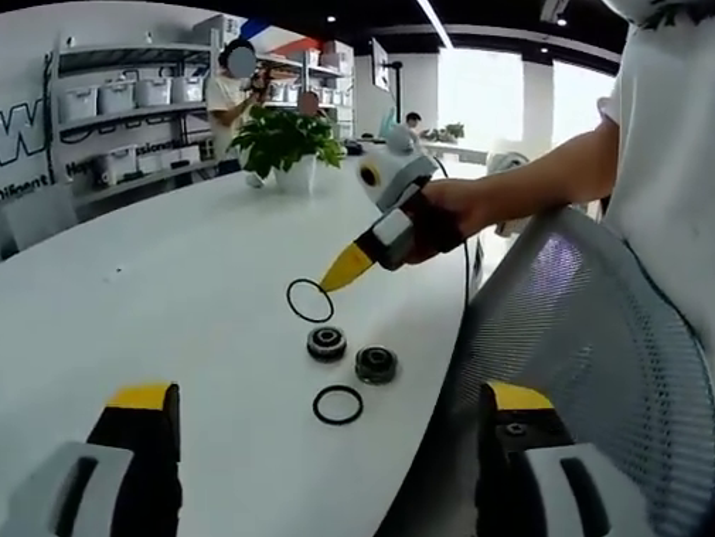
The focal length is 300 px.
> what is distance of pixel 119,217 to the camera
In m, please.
About 0.78 m.
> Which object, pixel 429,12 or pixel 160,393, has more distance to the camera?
Pixel 429,12, it's more distant.
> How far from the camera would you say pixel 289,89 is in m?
Around 3.21 m.
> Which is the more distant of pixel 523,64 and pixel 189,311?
pixel 523,64
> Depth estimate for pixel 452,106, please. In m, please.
Around 4.86 m.
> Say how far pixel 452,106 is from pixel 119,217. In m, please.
I get 5.64 m.
